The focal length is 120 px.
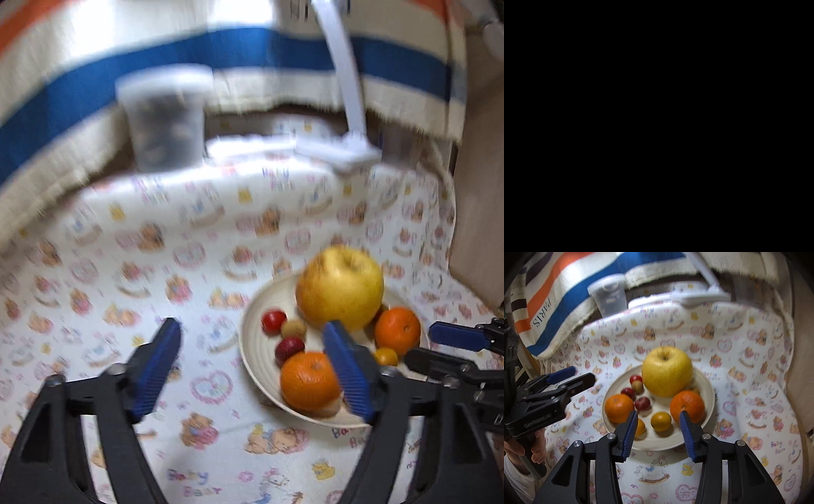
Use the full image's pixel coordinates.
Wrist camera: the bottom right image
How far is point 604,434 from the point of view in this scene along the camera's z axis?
0.595 feet

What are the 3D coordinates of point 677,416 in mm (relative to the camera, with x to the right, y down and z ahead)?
(24, 44, 153)

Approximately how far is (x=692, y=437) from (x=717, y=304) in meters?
0.239

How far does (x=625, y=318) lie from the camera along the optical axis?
237 mm

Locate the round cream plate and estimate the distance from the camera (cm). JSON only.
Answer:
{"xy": [709, 407], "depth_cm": 16.4}

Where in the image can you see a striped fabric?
(561,294)

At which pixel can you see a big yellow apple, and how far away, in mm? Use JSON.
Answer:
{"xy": [667, 371], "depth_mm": 168}

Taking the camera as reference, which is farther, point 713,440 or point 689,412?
point 689,412

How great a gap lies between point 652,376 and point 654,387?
0.018m

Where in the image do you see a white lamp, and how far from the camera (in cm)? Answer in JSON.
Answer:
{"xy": [699, 294], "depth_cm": 17.1}

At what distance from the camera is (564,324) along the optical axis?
0.773 ft

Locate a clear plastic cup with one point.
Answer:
(609, 296)

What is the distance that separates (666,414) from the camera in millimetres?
157

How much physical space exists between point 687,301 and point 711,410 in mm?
192

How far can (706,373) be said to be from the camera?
25.0 centimetres

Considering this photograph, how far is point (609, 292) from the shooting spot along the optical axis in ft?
0.682

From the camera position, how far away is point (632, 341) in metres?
0.280

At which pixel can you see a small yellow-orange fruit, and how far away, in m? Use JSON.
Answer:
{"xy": [661, 421], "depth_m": 0.151}

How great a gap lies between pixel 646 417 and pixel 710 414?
0.100m

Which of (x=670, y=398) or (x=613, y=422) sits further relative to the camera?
(x=670, y=398)

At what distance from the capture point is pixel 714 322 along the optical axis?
20.4cm

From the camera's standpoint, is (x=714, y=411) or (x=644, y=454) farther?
(x=714, y=411)

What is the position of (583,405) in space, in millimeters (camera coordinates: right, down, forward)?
(-184, 55, 244)
